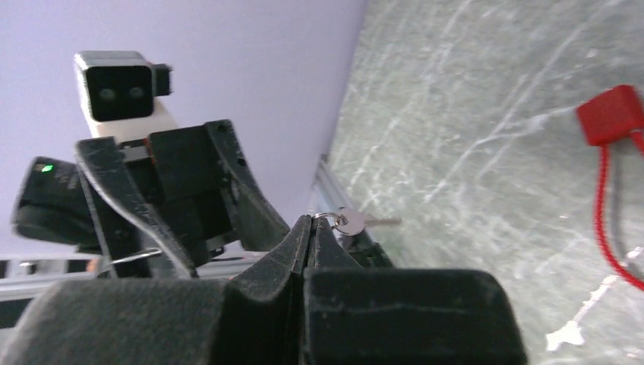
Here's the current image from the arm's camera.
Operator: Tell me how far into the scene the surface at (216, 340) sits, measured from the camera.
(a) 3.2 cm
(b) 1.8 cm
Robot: (a)
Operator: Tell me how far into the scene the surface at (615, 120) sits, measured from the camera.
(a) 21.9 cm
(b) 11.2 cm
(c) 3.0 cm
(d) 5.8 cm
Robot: (a)
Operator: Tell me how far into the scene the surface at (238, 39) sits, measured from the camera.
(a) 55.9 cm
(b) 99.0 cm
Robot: (a)
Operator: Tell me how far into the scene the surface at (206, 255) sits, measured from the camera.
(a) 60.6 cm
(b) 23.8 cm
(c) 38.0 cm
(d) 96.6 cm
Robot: (b)
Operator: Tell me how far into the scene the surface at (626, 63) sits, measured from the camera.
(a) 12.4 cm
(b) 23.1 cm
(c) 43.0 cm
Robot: (b)
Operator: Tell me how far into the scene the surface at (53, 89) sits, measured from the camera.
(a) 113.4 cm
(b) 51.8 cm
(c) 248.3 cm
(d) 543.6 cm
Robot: (b)
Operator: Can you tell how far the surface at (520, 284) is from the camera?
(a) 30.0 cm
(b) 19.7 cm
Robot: (a)
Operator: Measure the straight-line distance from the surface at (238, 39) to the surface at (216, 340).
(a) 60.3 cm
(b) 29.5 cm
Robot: (a)
